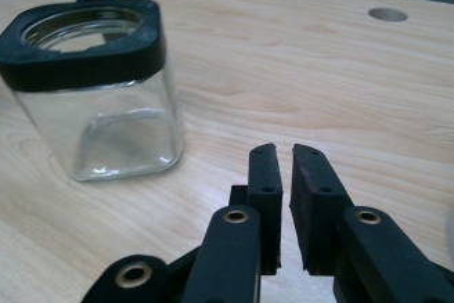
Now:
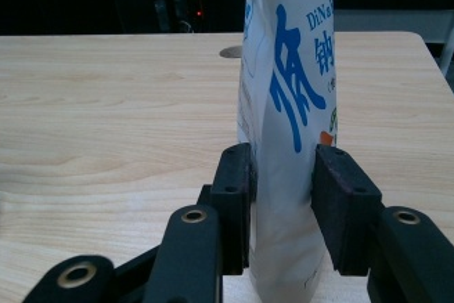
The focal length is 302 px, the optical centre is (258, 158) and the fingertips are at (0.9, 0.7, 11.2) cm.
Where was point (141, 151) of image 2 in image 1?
[311, 100]
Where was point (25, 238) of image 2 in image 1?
[216, 161]
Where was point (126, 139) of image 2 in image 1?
[291, 83]
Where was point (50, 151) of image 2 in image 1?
[215, 80]
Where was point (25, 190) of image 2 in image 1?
[201, 113]
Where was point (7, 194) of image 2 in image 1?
[185, 113]
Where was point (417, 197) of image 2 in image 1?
out of view
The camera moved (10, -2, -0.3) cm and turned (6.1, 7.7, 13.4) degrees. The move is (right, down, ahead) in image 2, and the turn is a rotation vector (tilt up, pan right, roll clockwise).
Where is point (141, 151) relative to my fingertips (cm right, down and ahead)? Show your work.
In image 1: (311, 100)
Lens distortion: small
Corrected for the turn = (311, 100) rotated by (-6.1, -7.7, -13.4) degrees = (259, 127)
Shift in x = 259 − 141 = 118 px
Pixels from centre = 259 − 258 = 1 px
Depth = (focal length × move right − pixels from centre × move ahead) ÷ shift = (302 × 10 − 1 × (-0.3)) ÷ 118 = (3020 − (-0.3)) ÷ 118 = 3020.3 ÷ 118 = 25.6 cm
Right of the camera = (x − centre x) × depth ÷ focal length = (141 − 258) × 25.6 ÷ 302 = -9.9 cm
Down from the camera = (y − centre y) × depth ÷ focal length = (151 − 158) × 25.6 ÷ 302 = -0.6 cm
From the fingertips = (right, down, depth) − fingertips = (-9.9, -0.6, 25.6) − (0.9, 0.7, 11.2) = (-10.8, -1.3, 14.4) cm
Between the fingers? no
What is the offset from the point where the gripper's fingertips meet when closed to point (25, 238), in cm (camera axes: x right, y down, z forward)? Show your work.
In image 1: (216, 161)
Lens distortion: small
Corrected for the turn = (216, 161) rotated by (-6.1, -7.7, -13.4) degrees = (179, 209)
Shift in x = 179 − 25 = 154 px
Pixels from centre = 179 − 258 = -79 px
Depth = (focal length × move right − pixels from centre × move ahead) ÷ shift = (302 × 10 − (-79) × (-0.3)) ÷ 154 = (3020 − 23.7) ÷ 154 = 2996.3 ÷ 154 = 19.5 cm
Right of the camera ≈ -15.2 cm
Down from the camera ≈ 5.2 cm
From the fingertips = (right, down, depth) − fingertips = (-15.2, 5.2, 19.5) − (0.9, 0.7, 11.2) = (-16.1, 4.5, 8.3) cm
Between the fingers? no
